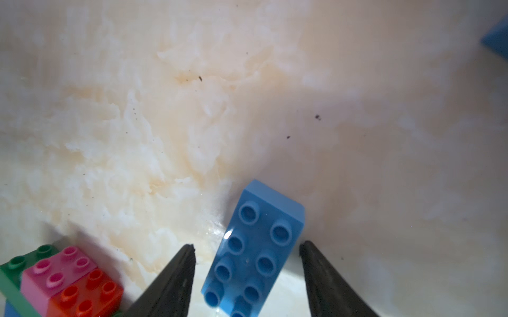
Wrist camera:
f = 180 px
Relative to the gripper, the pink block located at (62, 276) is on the left.
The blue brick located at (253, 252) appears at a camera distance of 85 millimetres.
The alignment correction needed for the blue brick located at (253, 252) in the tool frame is 2 millimetres right and 10 millimetres up.
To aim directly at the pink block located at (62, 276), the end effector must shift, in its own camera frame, down.
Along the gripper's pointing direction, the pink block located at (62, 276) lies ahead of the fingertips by 17 millimetres.
